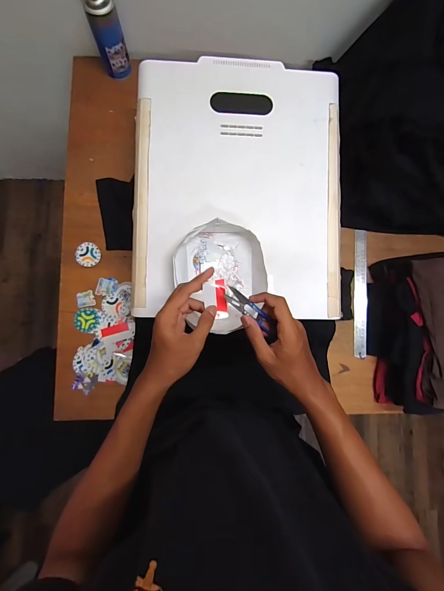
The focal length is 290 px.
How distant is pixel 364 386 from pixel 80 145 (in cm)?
92.5

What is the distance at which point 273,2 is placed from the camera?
738 millimetres

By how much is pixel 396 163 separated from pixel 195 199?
41.9cm

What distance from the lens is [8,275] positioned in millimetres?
1419

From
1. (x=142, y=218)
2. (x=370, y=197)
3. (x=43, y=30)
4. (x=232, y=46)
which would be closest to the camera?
(x=142, y=218)

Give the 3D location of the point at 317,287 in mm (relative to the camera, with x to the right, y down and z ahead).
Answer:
(185, -16, 572)

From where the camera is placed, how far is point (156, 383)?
0.378 m

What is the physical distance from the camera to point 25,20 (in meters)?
1.374

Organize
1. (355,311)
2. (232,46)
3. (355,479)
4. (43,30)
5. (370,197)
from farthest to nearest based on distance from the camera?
1. (43,30)
2. (232,46)
3. (355,311)
4. (370,197)
5. (355,479)

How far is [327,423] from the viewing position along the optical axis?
39.2cm

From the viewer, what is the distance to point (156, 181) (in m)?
0.563

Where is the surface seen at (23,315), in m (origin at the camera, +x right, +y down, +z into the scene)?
(-0.976, 0.101, 1.451)

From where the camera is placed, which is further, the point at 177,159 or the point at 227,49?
the point at 227,49

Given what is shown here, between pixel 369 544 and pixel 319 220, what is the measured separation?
49.6 centimetres

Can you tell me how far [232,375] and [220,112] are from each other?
0.575 m

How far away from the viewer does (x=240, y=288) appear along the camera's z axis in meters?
0.553

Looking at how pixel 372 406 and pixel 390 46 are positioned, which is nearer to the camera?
pixel 390 46

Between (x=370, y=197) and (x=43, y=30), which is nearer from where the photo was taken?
(x=370, y=197)

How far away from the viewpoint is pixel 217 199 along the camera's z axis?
1.857 feet

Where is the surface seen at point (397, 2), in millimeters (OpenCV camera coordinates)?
(343, -575, 576)

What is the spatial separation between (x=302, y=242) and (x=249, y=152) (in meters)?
0.206

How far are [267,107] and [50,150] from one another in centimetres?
149.6

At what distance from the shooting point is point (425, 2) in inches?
19.94
